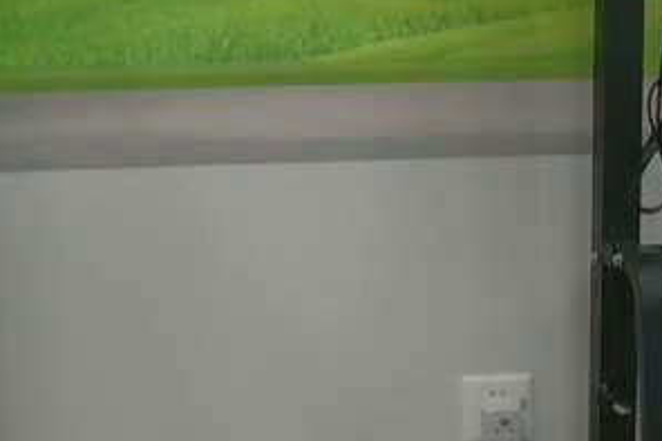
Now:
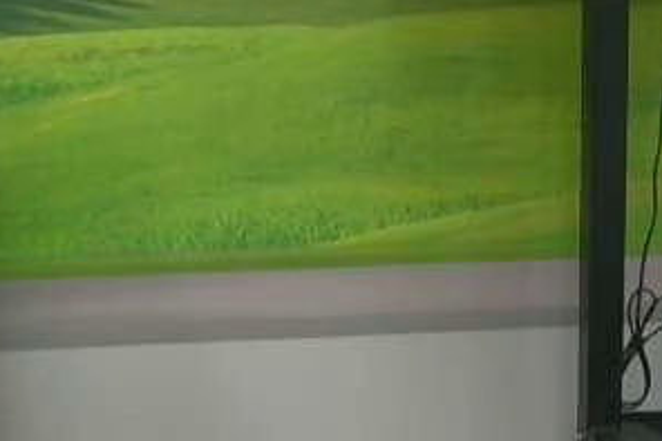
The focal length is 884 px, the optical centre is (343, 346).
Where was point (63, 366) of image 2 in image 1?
[34, 191]
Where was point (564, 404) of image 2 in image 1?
[577, 240]
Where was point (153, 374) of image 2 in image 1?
[131, 202]
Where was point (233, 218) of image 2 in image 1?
[219, 29]
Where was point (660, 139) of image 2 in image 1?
out of view
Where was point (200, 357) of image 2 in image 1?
[182, 183]
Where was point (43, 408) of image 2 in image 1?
[12, 239]
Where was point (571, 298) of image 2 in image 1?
[584, 123]
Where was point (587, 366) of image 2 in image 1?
[603, 174]
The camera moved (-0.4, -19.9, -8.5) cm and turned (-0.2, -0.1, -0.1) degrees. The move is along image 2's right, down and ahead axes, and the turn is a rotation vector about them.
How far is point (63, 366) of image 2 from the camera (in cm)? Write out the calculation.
In image 1: (34, 191)
Lens distortion: small
Without the rotation = (34, 191) rotated by (0.2, 0.1, 0.1) degrees = (36, 187)
Shift in y = 187 - 366 = -179 px
Pixels from centre = 187 - 346 = -159 px
Depth = (focal length × move down - pixels from centre × move ahead) / shift = (884 × (-19.9) - (-159) × (-8.5)) / (-179) = (-17591.6 - 1351.5) / (-179) = -18943.1 / (-179) = 105.8 cm
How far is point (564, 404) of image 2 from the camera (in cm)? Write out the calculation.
In image 1: (577, 240)
Lens distortion: small
Without the rotation = (577, 240) rotated by (0.2, 0.1, 0.1) degrees = (579, 237)
Shift in y = 237 - 404 = -167 px
Pixels from centre = 237 - 346 = -109 px
Depth = (focal length × move down - pixels from centre × move ahead) / shift = (884 × (-19.9) - (-109) × (-8.5)) / (-167) = (-17591.6 - 926.5) / (-167) = -18518.1 / (-167) = 110.9 cm
